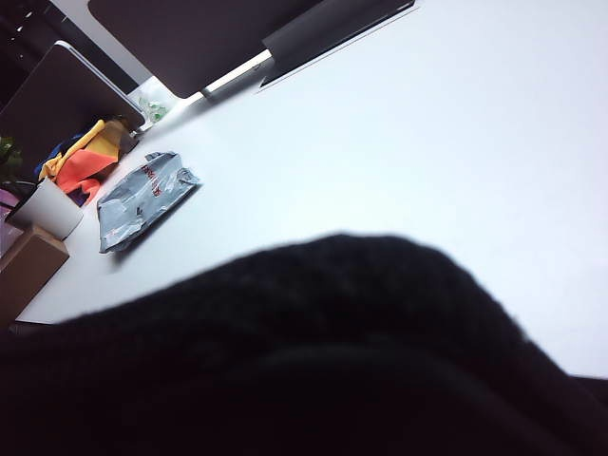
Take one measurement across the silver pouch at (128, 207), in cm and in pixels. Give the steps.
True span ≈ 21.5 cm
Edges: (99, 233), (181, 163)
Apparent span = √((181 - 99)² + (233 - 163)²) = 108 px
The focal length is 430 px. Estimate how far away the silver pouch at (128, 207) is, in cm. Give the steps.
Distance = focal length · true span / apparent span = 430 · 21.5 / 108 = 85.6 cm
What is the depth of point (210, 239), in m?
0.631
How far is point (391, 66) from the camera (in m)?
0.628
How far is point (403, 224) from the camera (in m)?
0.395
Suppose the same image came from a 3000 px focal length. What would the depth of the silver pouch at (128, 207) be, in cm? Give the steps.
Distance = focal length · true span / apparent span = 3000 · 21.5 / 108 = 597.2 cm
